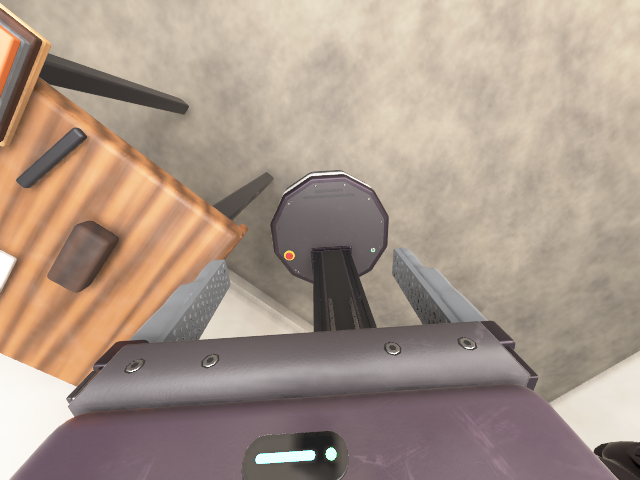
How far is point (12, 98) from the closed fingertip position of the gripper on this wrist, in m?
0.480

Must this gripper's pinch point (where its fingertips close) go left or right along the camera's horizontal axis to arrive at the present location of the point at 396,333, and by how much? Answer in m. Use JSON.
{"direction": "right", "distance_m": 0.029}

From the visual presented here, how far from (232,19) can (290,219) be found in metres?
0.829

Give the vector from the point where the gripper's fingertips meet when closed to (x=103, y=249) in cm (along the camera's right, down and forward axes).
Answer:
(-34.8, -0.3, 23.0)

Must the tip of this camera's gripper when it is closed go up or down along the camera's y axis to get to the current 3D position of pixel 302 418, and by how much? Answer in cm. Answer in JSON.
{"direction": "down", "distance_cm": 1.9}

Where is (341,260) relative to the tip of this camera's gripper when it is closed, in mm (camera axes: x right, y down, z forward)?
(92, 63, 791)

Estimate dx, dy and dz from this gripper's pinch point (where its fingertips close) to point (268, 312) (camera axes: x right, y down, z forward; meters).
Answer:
(-0.294, 0.404, 1.237)

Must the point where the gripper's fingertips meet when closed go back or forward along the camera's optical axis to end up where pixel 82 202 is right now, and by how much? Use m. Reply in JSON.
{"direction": "forward", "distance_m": 0.231}

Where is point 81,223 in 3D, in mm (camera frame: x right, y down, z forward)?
(-381, -26, 384)

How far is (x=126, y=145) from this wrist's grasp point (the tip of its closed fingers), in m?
0.421

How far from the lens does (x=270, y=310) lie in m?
1.395

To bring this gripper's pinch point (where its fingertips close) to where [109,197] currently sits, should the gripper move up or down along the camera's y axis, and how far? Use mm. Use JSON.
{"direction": "up", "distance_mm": 88}

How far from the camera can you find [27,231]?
1.343 feet

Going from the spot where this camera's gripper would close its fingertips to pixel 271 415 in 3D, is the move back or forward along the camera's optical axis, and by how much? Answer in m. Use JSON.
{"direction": "back", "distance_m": 0.112}

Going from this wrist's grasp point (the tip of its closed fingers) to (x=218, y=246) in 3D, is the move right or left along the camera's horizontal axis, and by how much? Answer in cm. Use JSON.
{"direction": "left", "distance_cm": 17.5}

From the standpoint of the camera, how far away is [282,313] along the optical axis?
1.419 metres

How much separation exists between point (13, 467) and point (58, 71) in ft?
2.709

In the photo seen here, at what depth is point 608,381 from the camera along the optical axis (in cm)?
174.4

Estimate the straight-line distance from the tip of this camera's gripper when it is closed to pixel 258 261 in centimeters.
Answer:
125.3

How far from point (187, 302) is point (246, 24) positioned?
1261mm
